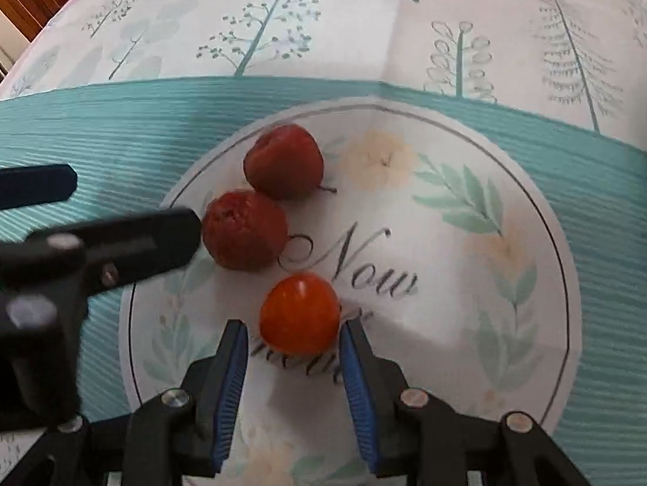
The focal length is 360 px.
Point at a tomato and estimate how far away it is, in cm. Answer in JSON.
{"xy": [299, 315], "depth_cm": 11.6}
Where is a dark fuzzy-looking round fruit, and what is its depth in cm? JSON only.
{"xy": [244, 228], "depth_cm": 12.9}
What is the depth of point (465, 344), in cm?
11.6
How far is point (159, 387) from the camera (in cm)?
13.9
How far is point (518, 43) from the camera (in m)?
0.16
